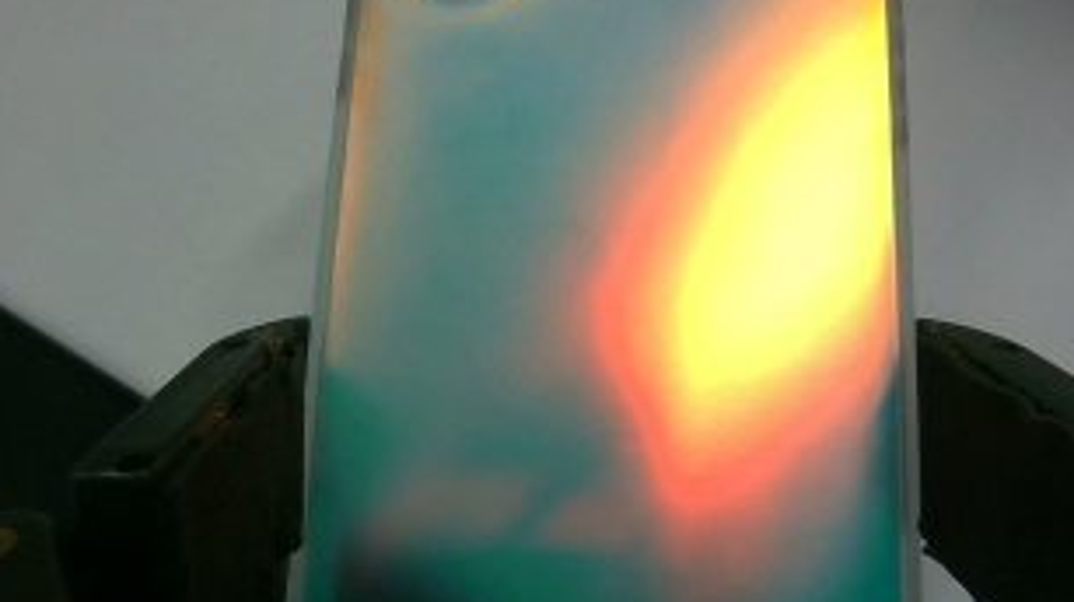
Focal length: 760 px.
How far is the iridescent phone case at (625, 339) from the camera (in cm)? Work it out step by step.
Real span ≈ 6.8 cm
Opposite edges: (320, 339), (904, 339)
Span in pixels = 904 - 320 = 584 px
Depth = focal length · real span / span in pixels = 760 · 6.8 / 584 = 8.8 cm
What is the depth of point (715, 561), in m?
0.084
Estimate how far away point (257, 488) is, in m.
0.077
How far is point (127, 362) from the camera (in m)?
0.162
